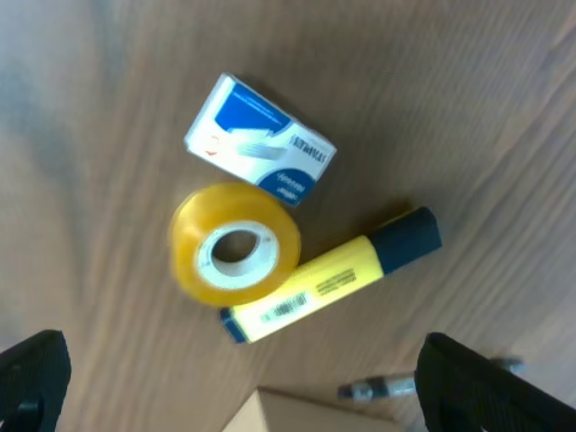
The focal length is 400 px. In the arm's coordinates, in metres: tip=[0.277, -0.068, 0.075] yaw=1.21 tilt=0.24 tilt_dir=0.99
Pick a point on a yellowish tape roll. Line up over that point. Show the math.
Yellowish tape roll: pixel (230, 208)
Where the gripper would land: (192, 201)
Gap right in the image ≈ 0.014 m
Gap up in the image ≈ -0.001 m
Image right, in the arm's axes = (cos(yaw), sin(yaw)) = (cos(1.21), sin(1.21)) = (0.353, 0.936)
Image up, in the arm's axes = (-sin(yaw), cos(yaw)) = (-0.936, 0.353)
Move = gap right * image right + gap up * image up = 0.014 * (0.353, 0.936) + (-0.001) * (-0.936, 0.353) = (0.006, 0.013) m
Target = tip + move = (0.277, -0.068) + (0.006, 0.013) = (0.283, -0.055) m
Length of the move = sqrt(0.006^2 + 0.013^2) = 0.014 m
Already lined up (within 0.02 m)? 0.014 < 0.02, so yes
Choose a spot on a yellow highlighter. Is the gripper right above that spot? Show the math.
Yellow highlighter: pixel (356, 262)
Where the gripper would land: (192, 201)
Gap right in the image ≈ 0.075 m
Gap up in the image ≈ -0.037 m
Image right, in the arm's axes = (cos(yaw), sin(yaw)) = (cos(1.21), sin(1.21)) = (0.353, 0.936)
Image up, in the arm's axes = (-sin(yaw), cos(yaw)) = (-0.936, 0.353)
Move = gap right * image right + gap up * image up = 0.075 * (0.353, 0.936) + (-0.037) * (-0.936, 0.353) = (0.061, 0.057) m
Target = tip + move = (0.277, -0.068) + (0.061, 0.057) = (0.338, -0.011) m
Length of the move = sqrt(0.061^2 + 0.057^2) = 0.083 m
Lined up (within 0.02 m)? 0.083 >= 0.02, so no
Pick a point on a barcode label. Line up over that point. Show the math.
Barcode label: pixel (298, 302)
Where the gripper would land: (192, 201)
Gap right in the image ≈ 0.047 m
Gap up in the image ≈ -0.056 m
Image right, in the arm's axes = (cos(yaw), sin(yaw)) = (cos(1.21), sin(1.21)) = (0.353, 0.936)
Image up, in the arm's axes = (-sin(yaw), cos(yaw)) = (-0.936, 0.353)
Move = gap right * image right + gap up * image up = 0.047 * (0.353, 0.936) + (-0.056) * (-0.936, 0.353) = (0.069, 0.024) m
Target = tip + move = (0.277, -0.068) + (0.069, 0.024) = (0.346, -0.044) m
Length of the move = sqrt(0.069^2 + 0.024^2) = 0.073 m
Already lined up (within 0.02 m)? 0.073 >= 0.02, so no
